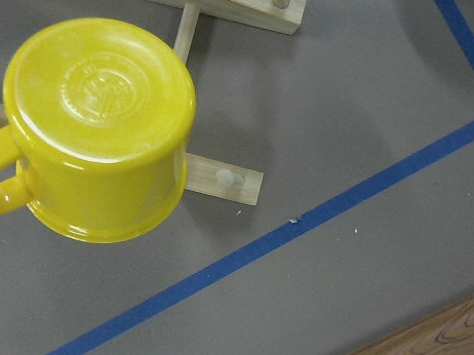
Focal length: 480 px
End to end, the yellow cup at (101,128) spans about 9.3 cm.
